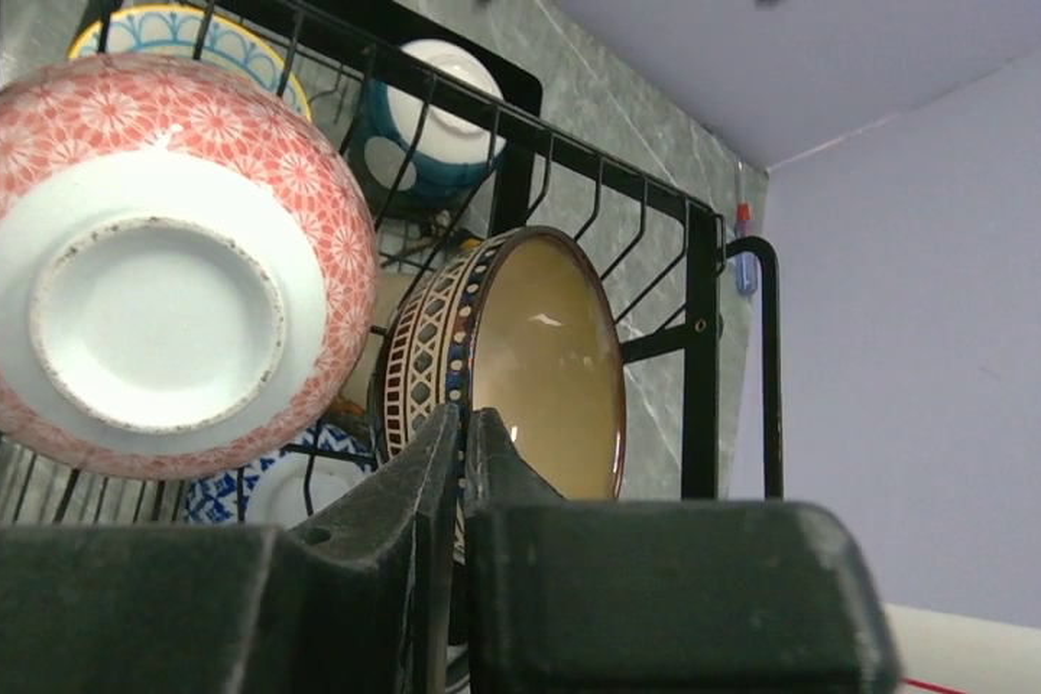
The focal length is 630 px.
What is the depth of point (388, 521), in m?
0.081
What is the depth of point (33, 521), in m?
0.329
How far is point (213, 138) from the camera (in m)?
0.139
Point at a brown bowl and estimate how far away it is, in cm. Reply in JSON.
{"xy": [499, 340], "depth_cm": 22.9}
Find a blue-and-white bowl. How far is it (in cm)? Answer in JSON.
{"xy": [162, 36], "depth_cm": 34.5}
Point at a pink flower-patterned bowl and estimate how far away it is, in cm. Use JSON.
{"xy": [145, 260], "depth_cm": 12.8}
